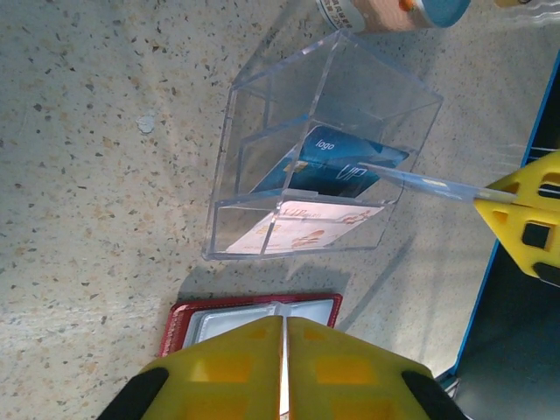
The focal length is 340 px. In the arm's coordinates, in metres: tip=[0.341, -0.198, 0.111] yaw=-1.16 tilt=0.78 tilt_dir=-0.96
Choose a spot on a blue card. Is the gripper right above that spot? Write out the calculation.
Blue card: at (329, 170)
Where the gripper would land: (139, 233)
Error right in the picture: about 0.088 m
Error up in the picture: about 0.024 m
Picture right, in the arm's axes = (cos(yaw), sin(yaw)) = (cos(-1.16), sin(-1.16)) = (0.399, -0.917)
Picture up, in the arm's axes = (-sin(yaw), cos(yaw)) = (0.917, 0.399)
Move = error right * picture right + error up * picture up = 0.088 * (0.399, -0.917) + 0.024 * (0.917, 0.399) = (0.057, -0.071) m
Goal = tip + move = (0.341, -0.198) + (0.057, -0.071) = (0.398, -0.269) m
Length of the move = sqrt(0.057^2 + (-0.071)^2) = 0.091 m
Lined up (within 0.02 m)? 0.091 >= 0.02, so no
